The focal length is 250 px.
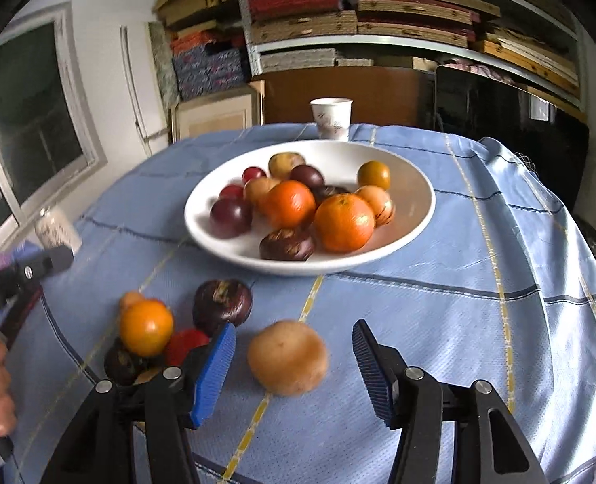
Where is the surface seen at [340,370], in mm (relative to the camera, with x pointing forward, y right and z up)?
(136, 26, -78)

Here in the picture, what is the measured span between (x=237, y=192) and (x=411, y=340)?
216 mm

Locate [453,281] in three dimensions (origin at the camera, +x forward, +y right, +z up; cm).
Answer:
(17.5, 12.9, -3.1)

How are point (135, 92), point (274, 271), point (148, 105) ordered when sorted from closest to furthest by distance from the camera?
point (274, 271)
point (135, 92)
point (148, 105)

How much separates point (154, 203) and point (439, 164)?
462 mm

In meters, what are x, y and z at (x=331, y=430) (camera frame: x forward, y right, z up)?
(0.108, 0.019, -0.104)

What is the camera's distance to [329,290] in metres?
0.19

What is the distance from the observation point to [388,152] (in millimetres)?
294

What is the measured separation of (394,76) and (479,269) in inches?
45.13

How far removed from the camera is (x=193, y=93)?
1347 millimetres

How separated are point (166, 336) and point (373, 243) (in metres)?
0.17

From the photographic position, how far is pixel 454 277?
0.587ft

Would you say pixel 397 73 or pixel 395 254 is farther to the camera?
pixel 397 73

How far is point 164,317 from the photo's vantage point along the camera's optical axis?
0.438 ft

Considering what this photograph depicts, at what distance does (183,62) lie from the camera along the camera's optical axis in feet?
3.96

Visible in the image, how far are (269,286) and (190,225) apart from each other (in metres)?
0.09

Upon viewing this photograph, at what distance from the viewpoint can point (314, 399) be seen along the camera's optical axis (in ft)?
0.41

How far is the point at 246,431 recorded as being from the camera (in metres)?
0.11

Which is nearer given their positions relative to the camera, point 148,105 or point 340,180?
point 340,180

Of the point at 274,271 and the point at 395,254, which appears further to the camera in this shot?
the point at 395,254

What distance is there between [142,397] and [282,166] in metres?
0.26

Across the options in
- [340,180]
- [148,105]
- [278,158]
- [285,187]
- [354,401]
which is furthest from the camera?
[148,105]

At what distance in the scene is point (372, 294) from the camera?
17.8cm
